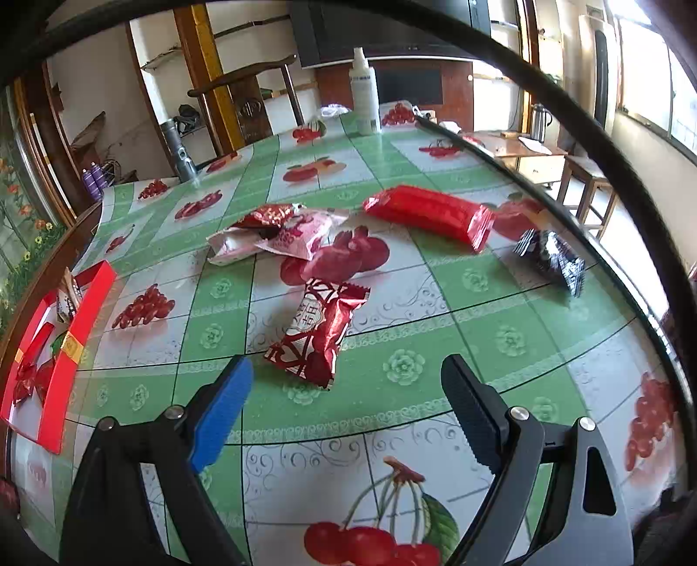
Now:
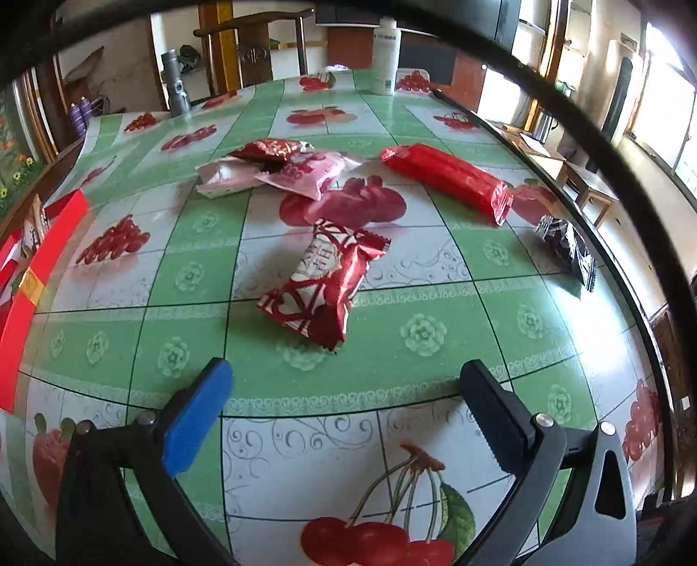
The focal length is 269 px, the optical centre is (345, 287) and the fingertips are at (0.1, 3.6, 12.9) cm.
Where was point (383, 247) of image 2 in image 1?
[364, 295]
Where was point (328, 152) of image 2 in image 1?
[316, 212]
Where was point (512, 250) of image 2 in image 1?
[492, 274]
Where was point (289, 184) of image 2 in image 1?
[285, 249]
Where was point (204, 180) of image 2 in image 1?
[215, 250]
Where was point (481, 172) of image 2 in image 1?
[460, 201]
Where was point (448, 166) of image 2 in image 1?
[428, 203]
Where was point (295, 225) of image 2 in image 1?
[294, 284]
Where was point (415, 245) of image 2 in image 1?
[396, 288]
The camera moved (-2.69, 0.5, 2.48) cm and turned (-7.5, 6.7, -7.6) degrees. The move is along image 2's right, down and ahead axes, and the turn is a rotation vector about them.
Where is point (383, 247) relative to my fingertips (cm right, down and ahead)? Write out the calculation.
Same point in image 1: (364, 295)
Lens distortion: small
With the camera's turn undone = (364, 295) rotated by (7.5, -6.7, 7.6) degrees = (334, 260)
Shift in x = 334 - 383 = -49 px
Pixels from centre = 334 - 345 = -11 px
Depth = (focal length × move right - pixels from centre × move ahead) / shift = (269 × (-2.69) - (-11) × 2.48) / (-49) = (-723.61 - (-27.28)) / (-49) = -696.33 / (-49) = 14.2 cm
Right of the camera = (x - centre x) × depth / focal length = (383 - 345) × 14.2 / 269 = 2.0 cm
Down from the camera = (y - centre y) × depth / focal length = (247 - 287) × 14.2 / 269 = -2.1 cm
From the fingertips = (right, down, depth) - fingertips = (2.0, -2.1, 14.2) - (0.1, 3.6, 12.9) = (1.9, -5.7, 1.3) cm
Would the fingertips close on that exact spot? no
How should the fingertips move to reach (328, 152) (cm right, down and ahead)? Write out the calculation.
Same point in image 1: (316, 212)
Lens distortion: small
With the camera's turn undone = (316, 212) rotated by (7.5, -6.7, 7.6) degrees = (295, 165)
Shift in x = 295 - 328 = -33 px
Pixels from centre = 295 - 345 = -50 px
Depth = (focal length × move right - pixels from centre × move ahead) / shift = (269 × (-2.69) - (-50) × 2.48) / (-33) = (-723.61 - (-124)) / (-33) = -599.61 / (-33) = 18.2 cm
Right of the camera ≈ -1.3 cm
Down from the camera ≈ -10.1 cm
From the fingertips = (right, down, depth) - fingertips = (-1.3, -10.1, 18.2) - (0.1, 3.6, 12.9) = (-1.4, -13.7, 5.3) cm
Would the fingertips close on that exact spot? no
